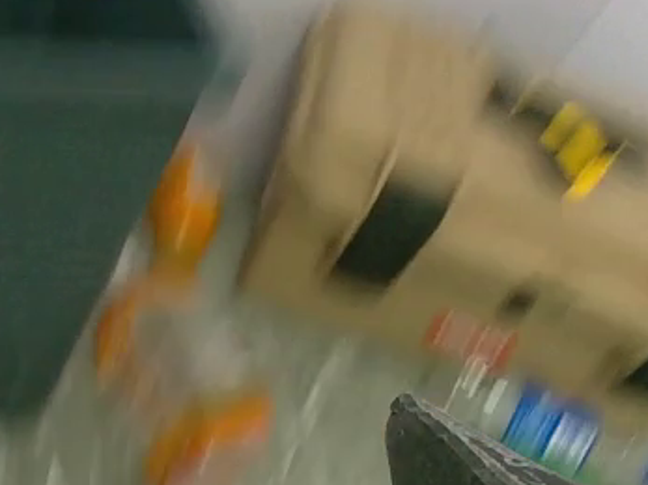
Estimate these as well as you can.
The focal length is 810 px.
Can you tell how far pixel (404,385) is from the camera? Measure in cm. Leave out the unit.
73.9
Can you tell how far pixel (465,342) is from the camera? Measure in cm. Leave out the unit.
72.4
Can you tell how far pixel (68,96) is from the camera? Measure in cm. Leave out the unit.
29.9
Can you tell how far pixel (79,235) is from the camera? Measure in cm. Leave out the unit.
38.2
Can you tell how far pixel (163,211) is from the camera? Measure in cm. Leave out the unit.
71.0
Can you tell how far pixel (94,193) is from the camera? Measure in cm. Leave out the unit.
35.7
